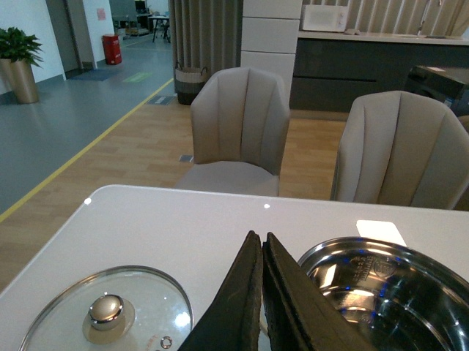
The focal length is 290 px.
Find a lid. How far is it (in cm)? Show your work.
Position in the image: (126, 307)
Edge pixels: (45, 308), (190, 308)
Size in pixels = 190 - 45 = 145 px
True size ≈ 22.5 cm
Distance = focal length · true size / size in pixels = 290 · 22.5 / 145 = 45.0 cm
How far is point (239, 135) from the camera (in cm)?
152.3
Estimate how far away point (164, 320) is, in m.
0.45
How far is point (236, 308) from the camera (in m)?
0.07
